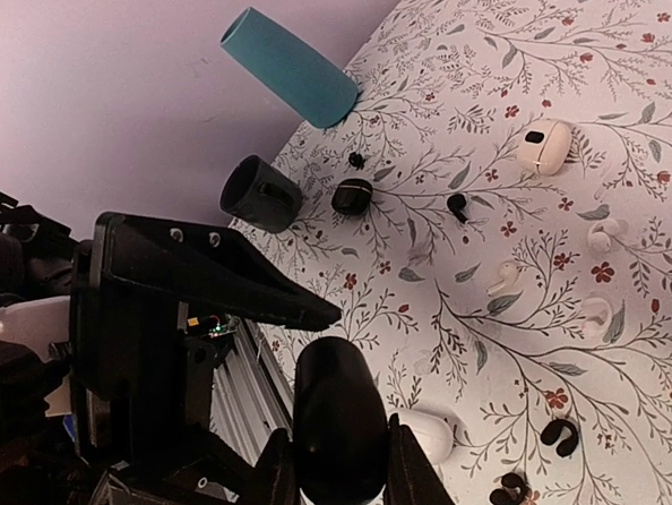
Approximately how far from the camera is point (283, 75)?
49.8 cm

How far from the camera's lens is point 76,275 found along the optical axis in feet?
0.419

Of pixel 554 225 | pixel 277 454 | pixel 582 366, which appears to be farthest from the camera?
pixel 554 225

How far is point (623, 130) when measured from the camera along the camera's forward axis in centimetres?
25.4

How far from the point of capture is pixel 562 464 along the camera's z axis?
20.0 centimetres

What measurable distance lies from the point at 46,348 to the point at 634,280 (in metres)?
0.344

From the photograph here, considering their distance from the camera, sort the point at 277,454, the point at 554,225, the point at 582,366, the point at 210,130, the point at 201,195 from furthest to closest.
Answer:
1. the point at 201,195
2. the point at 210,130
3. the point at 554,225
4. the point at 582,366
5. the point at 277,454

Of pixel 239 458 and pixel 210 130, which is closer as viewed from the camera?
pixel 239 458

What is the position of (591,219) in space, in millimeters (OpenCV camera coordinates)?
(199, -25, 255)

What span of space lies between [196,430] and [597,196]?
0.319 meters

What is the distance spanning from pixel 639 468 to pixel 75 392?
1.017 ft

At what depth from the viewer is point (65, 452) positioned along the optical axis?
8.380ft

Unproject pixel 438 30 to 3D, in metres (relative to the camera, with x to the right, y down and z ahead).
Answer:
(0.154, -0.333, 0.500)

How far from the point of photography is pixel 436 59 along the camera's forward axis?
0.474 m

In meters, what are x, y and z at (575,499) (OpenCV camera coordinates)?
(0.155, 0.162, 0.182)

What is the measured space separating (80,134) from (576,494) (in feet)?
2.625

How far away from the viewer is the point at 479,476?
236 millimetres

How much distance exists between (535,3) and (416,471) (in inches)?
21.08

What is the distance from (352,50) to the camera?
27.79 inches

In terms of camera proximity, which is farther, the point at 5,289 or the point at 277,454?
the point at 5,289

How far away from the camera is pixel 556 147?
279 millimetres

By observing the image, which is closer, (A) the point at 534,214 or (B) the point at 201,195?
(A) the point at 534,214

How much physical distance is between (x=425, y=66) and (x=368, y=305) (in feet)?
1.106
